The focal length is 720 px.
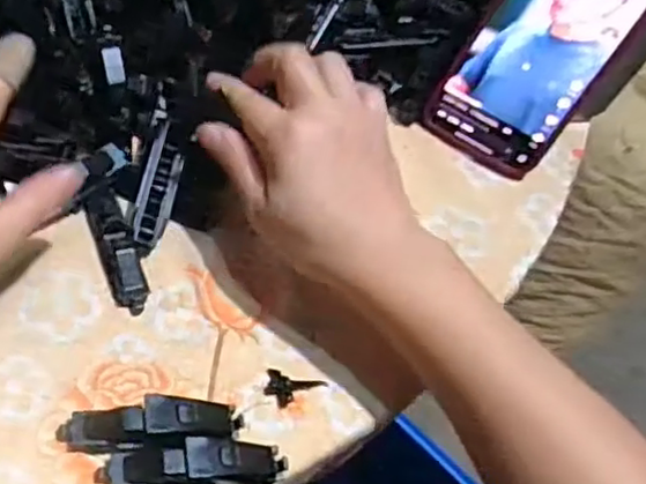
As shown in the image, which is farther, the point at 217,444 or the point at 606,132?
the point at 606,132

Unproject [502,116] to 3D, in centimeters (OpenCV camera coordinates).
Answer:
(10.4, -7.8, 48.8)

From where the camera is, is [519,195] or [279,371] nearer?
[279,371]

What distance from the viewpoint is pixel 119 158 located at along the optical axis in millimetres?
385

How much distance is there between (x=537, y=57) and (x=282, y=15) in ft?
0.51

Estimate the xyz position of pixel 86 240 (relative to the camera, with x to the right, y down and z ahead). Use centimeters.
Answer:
(-13.0, 0.0, 37.8)

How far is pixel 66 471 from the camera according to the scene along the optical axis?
1.006 feet

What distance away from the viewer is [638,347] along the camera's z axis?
1570mm

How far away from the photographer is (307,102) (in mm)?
352

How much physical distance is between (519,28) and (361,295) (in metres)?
0.23

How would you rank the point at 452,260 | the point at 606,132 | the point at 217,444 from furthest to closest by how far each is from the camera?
the point at 606,132 > the point at 452,260 > the point at 217,444

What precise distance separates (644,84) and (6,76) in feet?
2.75

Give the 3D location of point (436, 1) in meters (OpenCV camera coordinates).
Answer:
(0.069, -0.159, 0.507)

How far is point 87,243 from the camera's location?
37.7cm

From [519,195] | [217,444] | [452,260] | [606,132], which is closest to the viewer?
[217,444]

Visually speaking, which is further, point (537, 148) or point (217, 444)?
point (537, 148)

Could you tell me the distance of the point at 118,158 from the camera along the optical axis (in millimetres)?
385

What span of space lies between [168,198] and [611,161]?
2.320 ft

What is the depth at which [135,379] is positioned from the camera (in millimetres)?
342

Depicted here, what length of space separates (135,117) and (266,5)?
137mm

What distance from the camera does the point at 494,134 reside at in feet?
1.61

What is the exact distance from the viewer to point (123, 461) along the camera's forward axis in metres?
0.31

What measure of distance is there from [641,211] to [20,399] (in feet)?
2.87
